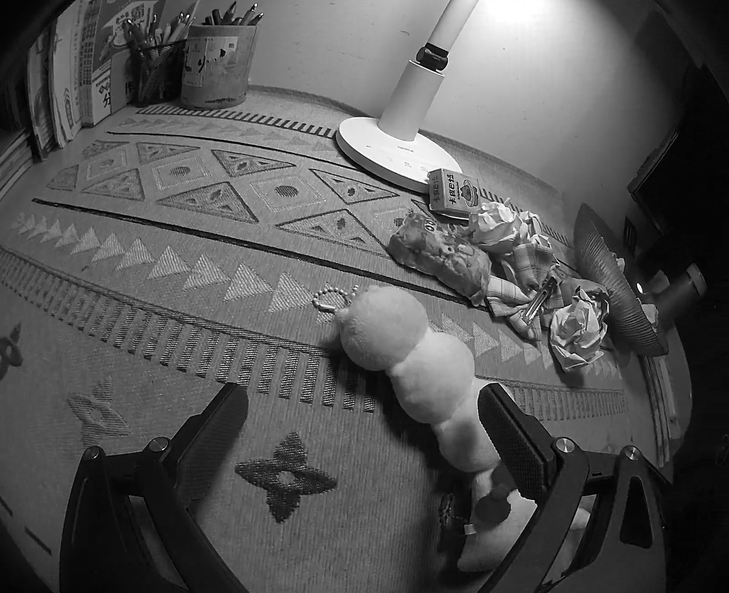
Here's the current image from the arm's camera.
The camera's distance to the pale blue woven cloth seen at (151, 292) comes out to 13 cm.
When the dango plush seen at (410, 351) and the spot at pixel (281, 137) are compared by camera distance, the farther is the spot at pixel (281, 137).
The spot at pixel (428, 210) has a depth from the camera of 25 cm.
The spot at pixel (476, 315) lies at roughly 20 cm from the camera.
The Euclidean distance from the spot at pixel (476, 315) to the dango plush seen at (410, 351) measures 9 cm.
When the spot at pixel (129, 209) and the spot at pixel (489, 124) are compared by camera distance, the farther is the spot at pixel (489, 124).
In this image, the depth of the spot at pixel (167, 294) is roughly 13 cm.
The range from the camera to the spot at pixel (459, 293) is 20 cm.
